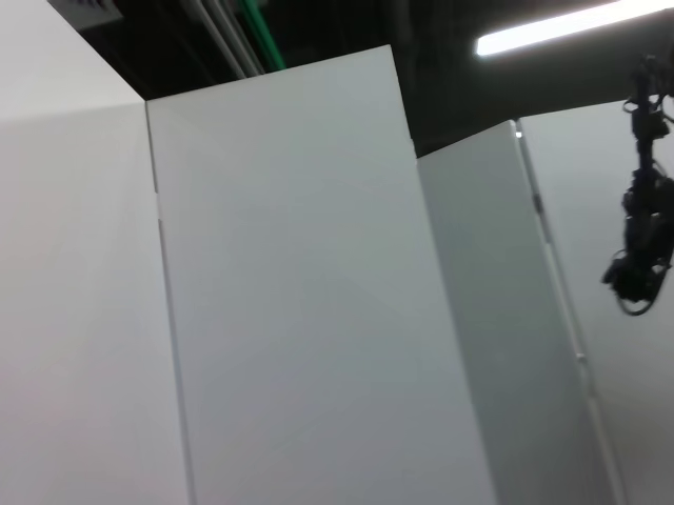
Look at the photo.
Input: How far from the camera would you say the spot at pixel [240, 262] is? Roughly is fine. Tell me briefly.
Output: Around 930 mm.
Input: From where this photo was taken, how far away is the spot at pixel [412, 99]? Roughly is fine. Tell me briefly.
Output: About 5314 mm from the camera.
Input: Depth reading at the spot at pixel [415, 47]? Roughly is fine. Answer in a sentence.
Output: Its depth is about 4797 mm.
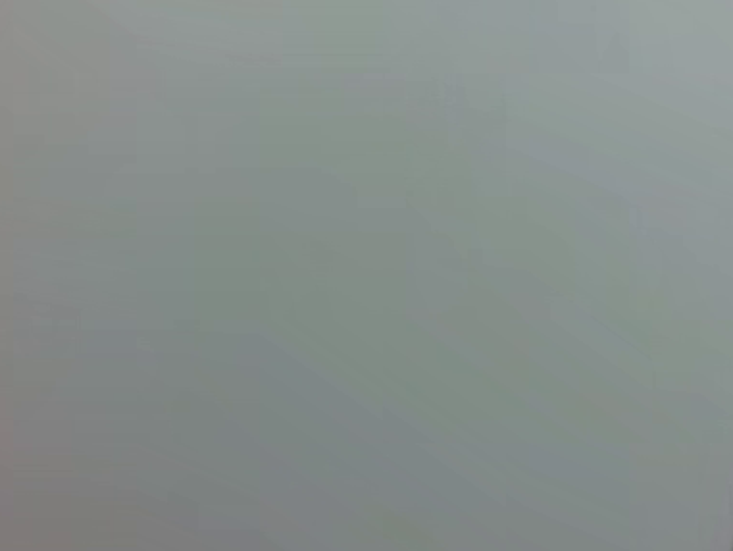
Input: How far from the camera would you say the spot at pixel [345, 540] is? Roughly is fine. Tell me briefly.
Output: Around 481 mm.
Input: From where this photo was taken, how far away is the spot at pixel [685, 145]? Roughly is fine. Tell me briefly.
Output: About 533 mm from the camera.
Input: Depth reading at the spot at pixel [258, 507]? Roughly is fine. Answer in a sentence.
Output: Its depth is about 476 mm.
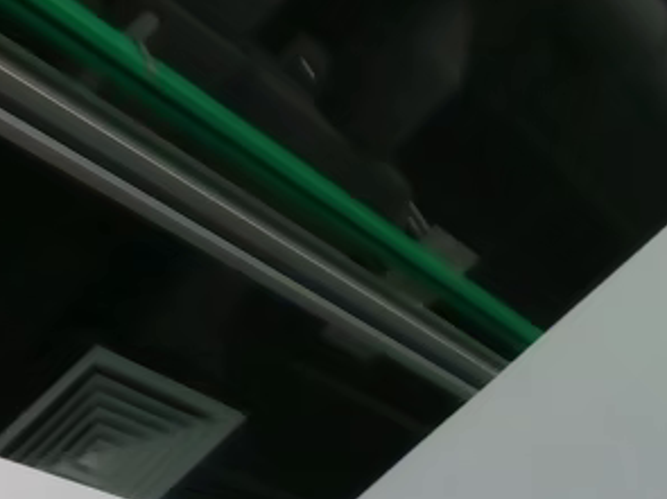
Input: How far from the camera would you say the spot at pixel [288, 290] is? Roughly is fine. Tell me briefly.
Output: Around 2720 mm.
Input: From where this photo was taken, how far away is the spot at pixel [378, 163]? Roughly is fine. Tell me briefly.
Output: About 3032 mm from the camera.
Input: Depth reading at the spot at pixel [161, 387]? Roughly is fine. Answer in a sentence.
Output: Its depth is about 3112 mm.
